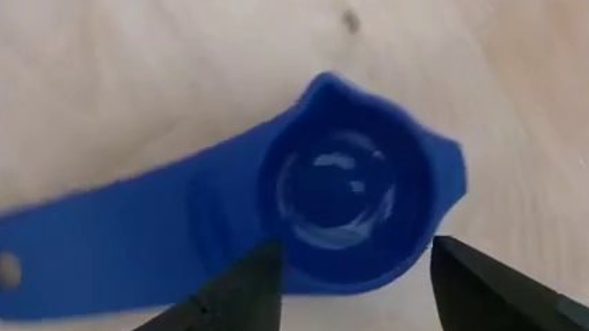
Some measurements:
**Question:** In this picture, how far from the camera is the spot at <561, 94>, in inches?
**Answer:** 6.1in

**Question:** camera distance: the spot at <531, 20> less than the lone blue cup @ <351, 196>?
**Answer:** no

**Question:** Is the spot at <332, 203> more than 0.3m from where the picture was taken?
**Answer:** no

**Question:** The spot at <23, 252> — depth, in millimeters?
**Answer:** 116mm

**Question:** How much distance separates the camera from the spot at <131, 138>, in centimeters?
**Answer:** 12.6cm

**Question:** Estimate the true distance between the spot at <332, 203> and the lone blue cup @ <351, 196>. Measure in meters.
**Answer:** 0.005m

